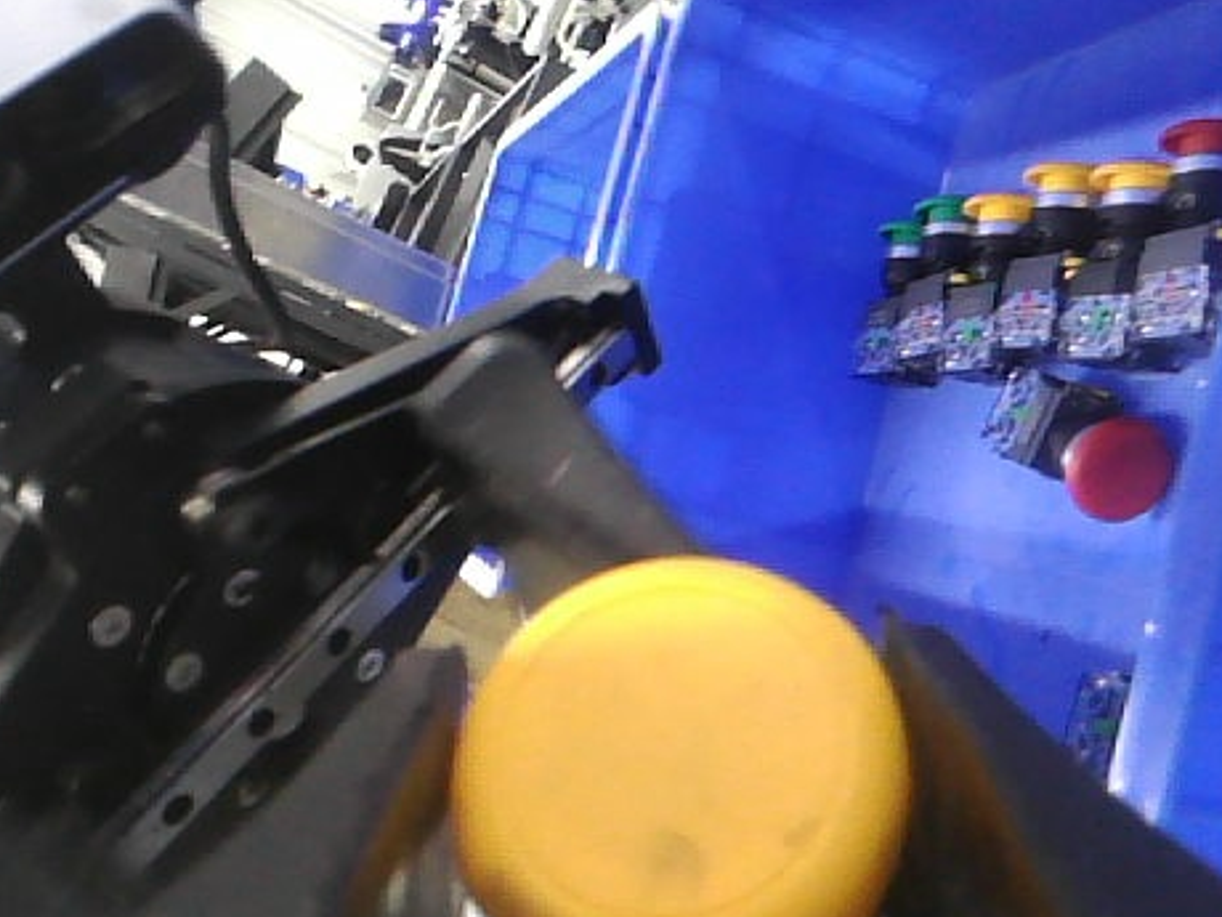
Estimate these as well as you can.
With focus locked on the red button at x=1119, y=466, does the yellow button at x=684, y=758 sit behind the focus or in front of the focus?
in front of the focus

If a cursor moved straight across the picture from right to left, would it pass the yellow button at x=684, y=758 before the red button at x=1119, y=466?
no

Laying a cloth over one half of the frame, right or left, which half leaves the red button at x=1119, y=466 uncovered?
left

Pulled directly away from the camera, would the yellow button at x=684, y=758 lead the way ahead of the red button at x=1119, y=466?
no

